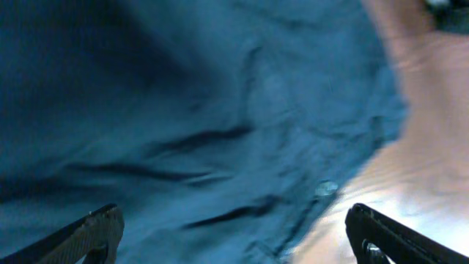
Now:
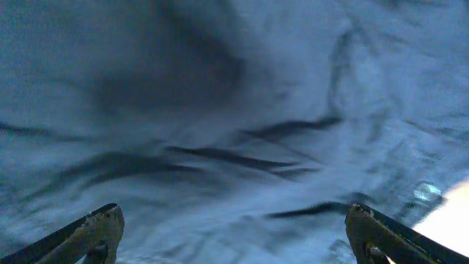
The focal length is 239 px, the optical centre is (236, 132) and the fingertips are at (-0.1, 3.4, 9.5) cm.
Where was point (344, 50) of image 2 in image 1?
[252, 65]
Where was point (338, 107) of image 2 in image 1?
[249, 117]
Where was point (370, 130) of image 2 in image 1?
[279, 138]
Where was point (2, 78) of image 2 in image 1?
out of view
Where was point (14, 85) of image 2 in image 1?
out of view
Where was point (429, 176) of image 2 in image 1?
[328, 175]
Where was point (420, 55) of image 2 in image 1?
[317, 71]
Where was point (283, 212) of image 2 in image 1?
[201, 220]
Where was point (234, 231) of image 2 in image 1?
[150, 246]
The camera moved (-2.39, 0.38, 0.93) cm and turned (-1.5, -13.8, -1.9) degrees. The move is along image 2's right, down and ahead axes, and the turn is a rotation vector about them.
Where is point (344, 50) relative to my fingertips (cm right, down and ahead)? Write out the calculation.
Match in image 1: (252, 65)
Lens distortion: small
Without the rotation = (252, 65) rotated by (1.5, 13.8, 1.9) degrees = (315, 56)
Parallax in x = 315 - 344 = -29 px
Pixels from centre = 315 - 236 = 79 px
Depth = (focal length * move right - pixels from centre * move ahead) / parallax = (239 * (-2.39) - 79 * 0.93) / (-29) = (-571.21 - 73.47) / (-29) = -644.68 / (-29) = 22.2 cm
Right of the camera = (x - centre x) * depth / focal length = (344 - 236) * 22.2 / 239 = 10.0 cm
Down from the camera = (y - centre y) * depth / focal length = (50 - 132) * 22.2 / 239 = -7.6 cm
Offset = (right, down, depth) - fingertips = (10.0, -7.6, 22.2) - (-0.1, 3.4, 9.5) = (10.1, -11.0, 12.7) cm
Would the fingertips close on that exact spot? no
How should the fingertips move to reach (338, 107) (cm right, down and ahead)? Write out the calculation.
Match in image 1: (249, 117)
Lens distortion: small
Without the rotation = (249, 117) rotated by (1.5, 13.8, 1.9) degrees = (309, 111)
Parallax in x = 309 - 338 = -29 px
Pixels from centre = 309 - 236 = 73 px
Depth = (focal length * move right - pixels from centre * move ahead) / parallax = (239 * (-2.39) - 73 * 0.93) / (-29) = (-571.21 - 67.89) / (-29) = -639.1 / (-29) = 22.0 cm
Right of the camera = (x - centre x) * depth / focal length = (338 - 236) * 22.0 / 239 = 9.4 cm
Down from the camera = (y - centre y) * depth / focal length = (107 - 132) * 22.0 / 239 = -2.3 cm
Offset = (right, down, depth) - fingertips = (9.4, -2.3, 22.0) - (-0.1, 3.4, 9.5) = (9.5, -5.7, 12.5) cm
Would the fingertips close on that exact spot? no
